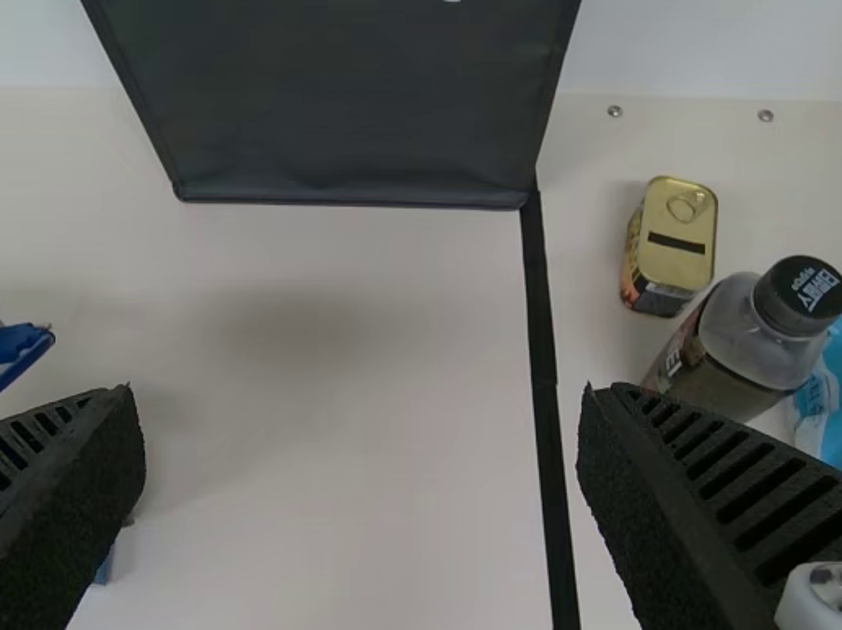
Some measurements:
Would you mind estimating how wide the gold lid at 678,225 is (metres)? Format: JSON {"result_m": 0.055}
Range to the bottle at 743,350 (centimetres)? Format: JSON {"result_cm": 34.5}
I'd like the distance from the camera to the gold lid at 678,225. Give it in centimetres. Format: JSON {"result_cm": 48.3}
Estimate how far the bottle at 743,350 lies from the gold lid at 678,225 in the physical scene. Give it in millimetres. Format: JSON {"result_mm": 170}
